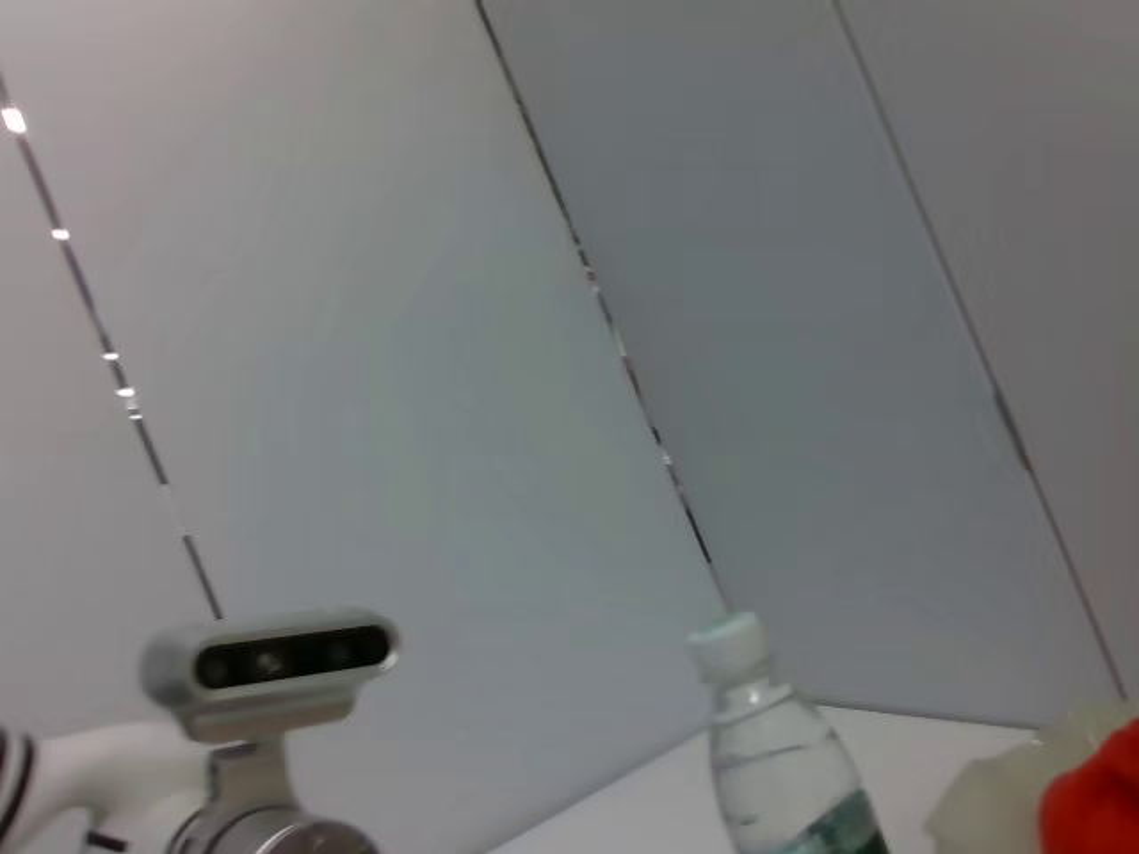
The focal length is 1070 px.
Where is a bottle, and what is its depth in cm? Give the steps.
Pixel: (789, 787)
Edges: (712, 770), (829, 727)
Apparent size = √((829 − 712)² + (770 − 727)²) = 125 px
Physical size ≈ 5.1 cm
Depth = focal length × physical size ÷ apparent size = 1070 × 5.1 ÷ 125 = 43.7 cm
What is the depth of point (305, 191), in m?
0.880
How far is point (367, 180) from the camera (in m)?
0.903
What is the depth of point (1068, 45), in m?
0.498
